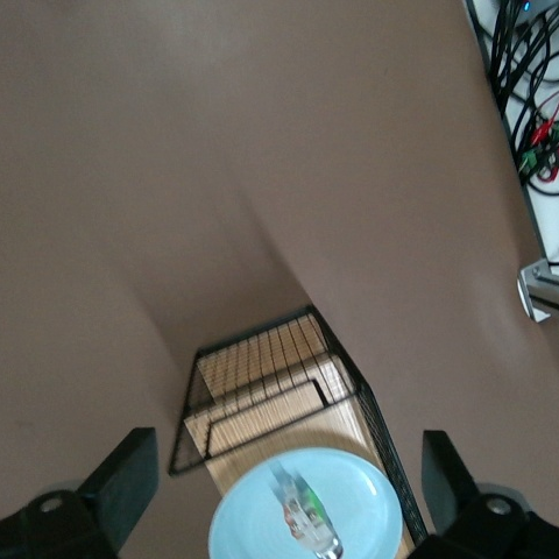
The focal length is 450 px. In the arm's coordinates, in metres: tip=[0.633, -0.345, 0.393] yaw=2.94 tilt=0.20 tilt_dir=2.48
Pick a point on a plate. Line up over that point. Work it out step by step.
Plate: pixel (323, 495)
Going straight down, the gripper lands at: (251, 280)
Error right in the image: about 0.055 m
Error up in the image: about -0.187 m
Image right, in the arm's axes = (cos(yaw), sin(yaw)) = (cos(2.94), sin(2.94)) = (-0.980, 0.200)
Image up, in the arm's axes = (-sin(yaw), cos(yaw)) = (-0.200, -0.980)
Move = error right * image right + error up * image up = 0.055 * (-0.980, 0.200) + (-0.187) * (-0.200, -0.980) = (-0.016, 0.194) m
Goal = tip + move = (0.633, -0.345) + (-0.016, 0.194) = (0.617, -0.151) m
Length of the move = sqrt((-0.016)^2 + 0.194^2) = 0.195 m
Lined up before moving (within 0.02 m)? 0.195 >= 0.02, so no
